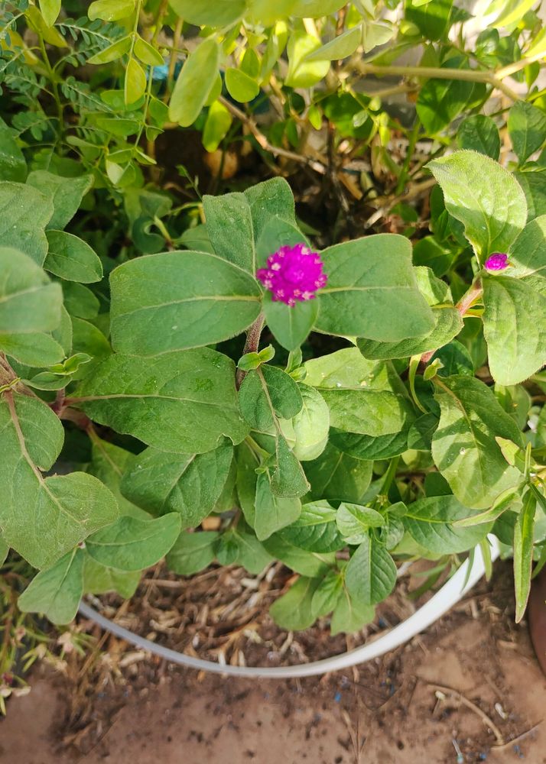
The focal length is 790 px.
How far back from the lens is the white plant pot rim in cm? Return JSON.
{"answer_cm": 49.8}

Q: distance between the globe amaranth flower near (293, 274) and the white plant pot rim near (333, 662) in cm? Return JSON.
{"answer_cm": 32.8}

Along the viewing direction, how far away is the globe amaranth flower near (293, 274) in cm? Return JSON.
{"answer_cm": 24.7}

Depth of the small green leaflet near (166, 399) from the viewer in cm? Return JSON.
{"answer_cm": 32.7}

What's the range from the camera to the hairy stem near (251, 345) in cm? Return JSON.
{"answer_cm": 30.4}

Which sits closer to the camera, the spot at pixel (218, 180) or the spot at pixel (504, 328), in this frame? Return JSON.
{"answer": "spot at pixel (504, 328)"}

